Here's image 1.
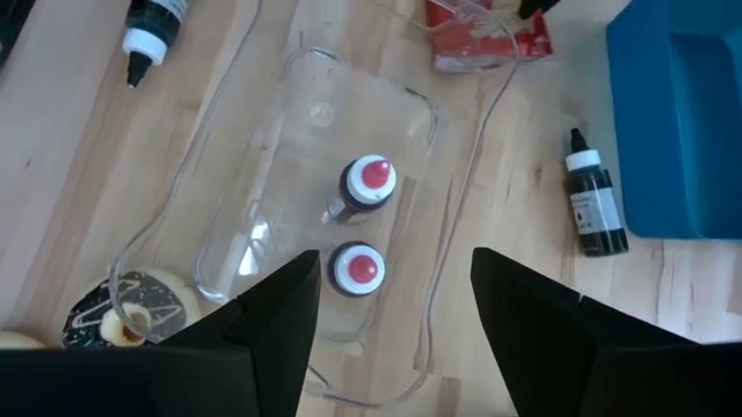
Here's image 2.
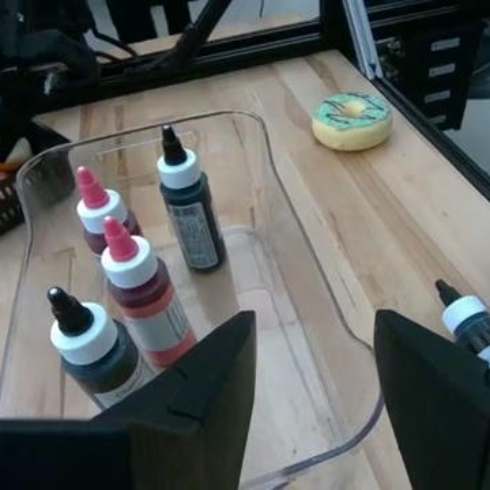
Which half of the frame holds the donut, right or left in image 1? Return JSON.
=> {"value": "left"}
